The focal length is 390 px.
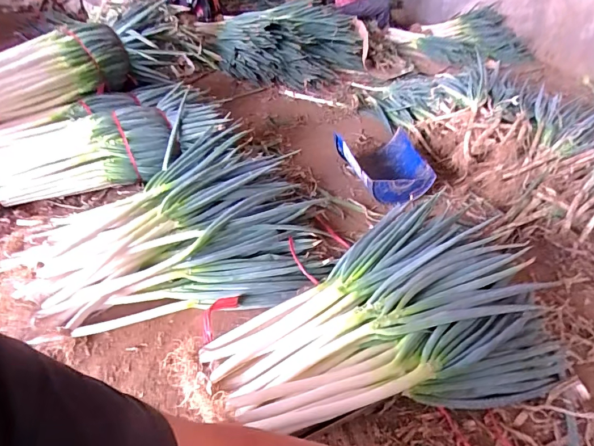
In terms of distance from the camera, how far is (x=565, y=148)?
69.87 inches

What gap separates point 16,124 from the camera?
59.37 inches

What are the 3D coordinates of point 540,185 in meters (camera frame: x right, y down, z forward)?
(0.995, -0.152, 1.584)

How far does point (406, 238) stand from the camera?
40.57 inches

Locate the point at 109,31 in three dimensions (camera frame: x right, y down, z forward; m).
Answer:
(-0.826, -0.843, 1.713)

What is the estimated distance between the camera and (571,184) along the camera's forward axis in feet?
5.381

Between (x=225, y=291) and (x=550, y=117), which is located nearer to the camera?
(x=225, y=291)

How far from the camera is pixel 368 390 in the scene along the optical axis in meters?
0.703

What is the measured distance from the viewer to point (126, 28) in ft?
5.577

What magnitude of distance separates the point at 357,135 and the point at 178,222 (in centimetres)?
122.4

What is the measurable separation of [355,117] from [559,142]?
40.45 inches

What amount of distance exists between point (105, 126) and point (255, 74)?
4.930ft

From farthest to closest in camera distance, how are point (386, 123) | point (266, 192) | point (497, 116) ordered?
point (386, 123)
point (497, 116)
point (266, 192)

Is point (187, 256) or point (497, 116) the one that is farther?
point (497, 116)

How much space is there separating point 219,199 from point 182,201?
115 millimetres

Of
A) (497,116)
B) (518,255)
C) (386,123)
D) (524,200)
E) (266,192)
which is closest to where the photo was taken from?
(518,255)

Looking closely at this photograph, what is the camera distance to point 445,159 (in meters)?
1.868

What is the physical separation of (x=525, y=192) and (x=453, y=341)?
1.073 meters

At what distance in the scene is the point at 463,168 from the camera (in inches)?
69.38

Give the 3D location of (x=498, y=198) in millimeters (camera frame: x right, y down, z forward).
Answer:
(868, -106, 1670)

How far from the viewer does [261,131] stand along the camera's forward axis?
2035mm

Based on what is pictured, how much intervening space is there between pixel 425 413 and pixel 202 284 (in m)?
0.646
